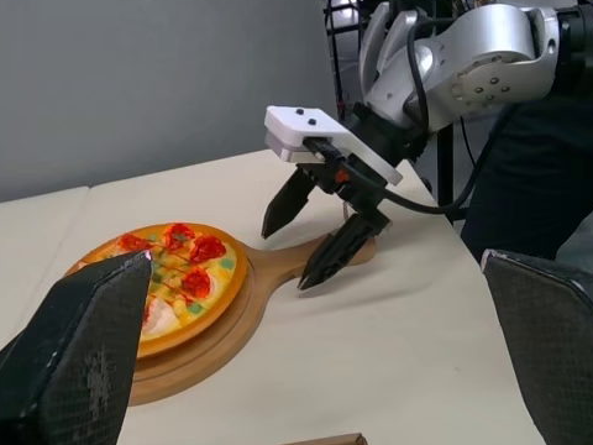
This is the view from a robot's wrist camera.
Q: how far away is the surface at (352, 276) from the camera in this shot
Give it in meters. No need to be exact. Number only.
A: 0.39
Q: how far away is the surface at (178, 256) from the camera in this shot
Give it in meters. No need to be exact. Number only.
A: 0.41
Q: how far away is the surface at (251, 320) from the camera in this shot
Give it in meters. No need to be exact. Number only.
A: 0.36
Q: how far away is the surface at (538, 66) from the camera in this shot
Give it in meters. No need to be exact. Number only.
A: 0.31
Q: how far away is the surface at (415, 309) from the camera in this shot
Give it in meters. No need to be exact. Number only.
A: 0.35
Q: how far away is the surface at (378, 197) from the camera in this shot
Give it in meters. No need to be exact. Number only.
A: 0.34
